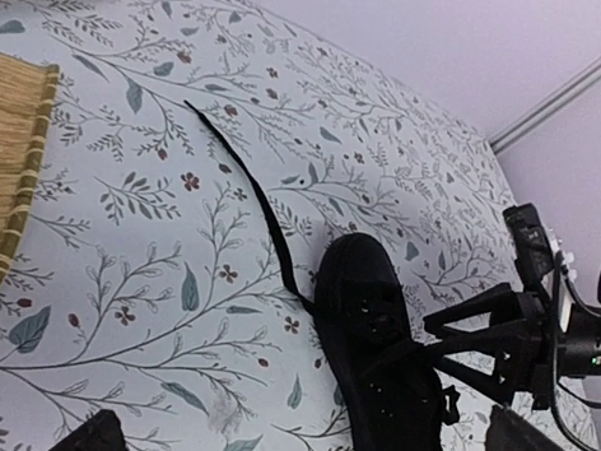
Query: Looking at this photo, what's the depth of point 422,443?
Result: About 27.1 cm.
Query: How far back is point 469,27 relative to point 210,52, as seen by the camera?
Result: About 20.2 cm.
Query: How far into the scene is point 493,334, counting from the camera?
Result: About 28.0 cm.
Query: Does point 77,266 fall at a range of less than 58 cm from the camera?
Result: Yes.
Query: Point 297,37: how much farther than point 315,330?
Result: About 23.0 cm.
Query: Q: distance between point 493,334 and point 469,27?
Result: About 55.4 cm.
